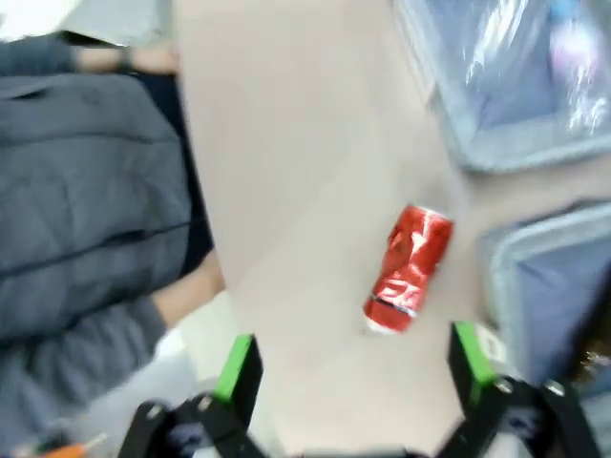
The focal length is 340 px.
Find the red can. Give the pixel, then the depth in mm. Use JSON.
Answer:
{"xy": [409, 270], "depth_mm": 310}

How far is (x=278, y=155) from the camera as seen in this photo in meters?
0.391

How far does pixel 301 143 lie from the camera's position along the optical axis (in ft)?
1.243

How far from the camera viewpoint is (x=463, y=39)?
288mm

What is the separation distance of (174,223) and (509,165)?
1.321ft

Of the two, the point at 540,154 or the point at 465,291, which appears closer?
the point at 540,154

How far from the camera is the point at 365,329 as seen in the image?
15.12 inches

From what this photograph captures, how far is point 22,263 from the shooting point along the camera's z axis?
26.2cm

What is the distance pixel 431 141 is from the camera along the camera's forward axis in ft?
1.074

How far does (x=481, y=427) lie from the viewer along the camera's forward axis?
74 mm

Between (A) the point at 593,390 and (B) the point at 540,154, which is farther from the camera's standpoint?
(A) the point at 593,390

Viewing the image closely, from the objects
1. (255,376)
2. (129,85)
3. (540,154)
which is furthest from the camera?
(129,85)

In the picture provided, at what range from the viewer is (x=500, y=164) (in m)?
0.231

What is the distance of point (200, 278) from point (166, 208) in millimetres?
107

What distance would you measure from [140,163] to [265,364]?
313 millimetres

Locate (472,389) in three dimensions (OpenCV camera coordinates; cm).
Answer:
(5.3, 4.8, 10.0)

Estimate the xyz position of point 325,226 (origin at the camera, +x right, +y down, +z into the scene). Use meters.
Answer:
(0.014, -0.022, 0.383)

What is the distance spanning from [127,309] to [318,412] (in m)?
0.278
